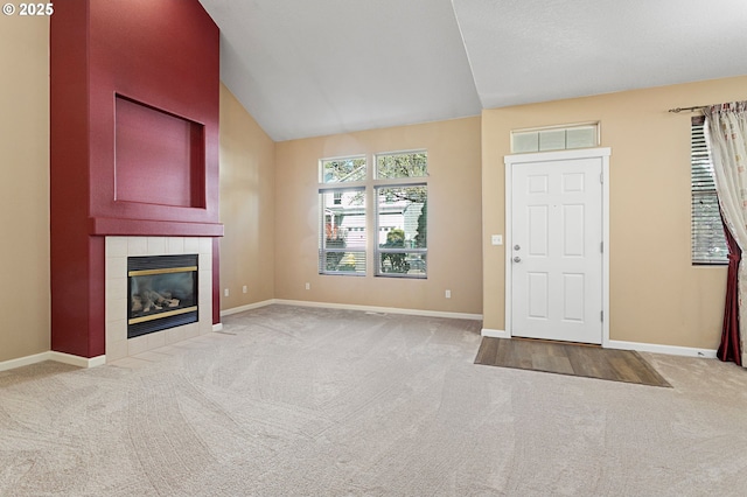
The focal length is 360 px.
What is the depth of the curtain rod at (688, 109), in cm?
369.0
